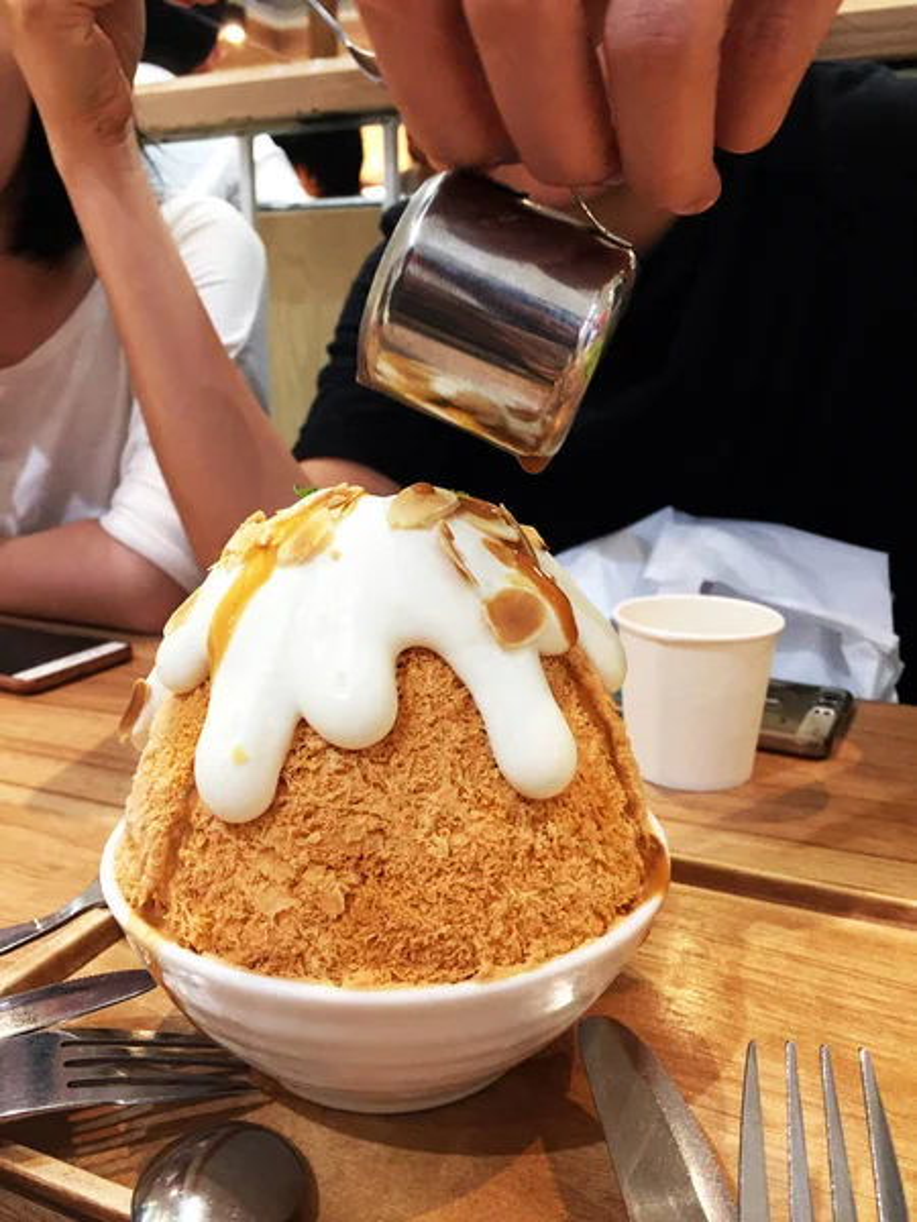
width of the knife at (651, 1131) in scene: 2.2cm
the white paper cup at (695, 687)_width: 7.0cm
range to the knife at (651, 1131): 39.3cm
nearer item, the white ceramic bowl at (382, 1021) vs the white paper cup at (695, 687): the white ceramic bowl
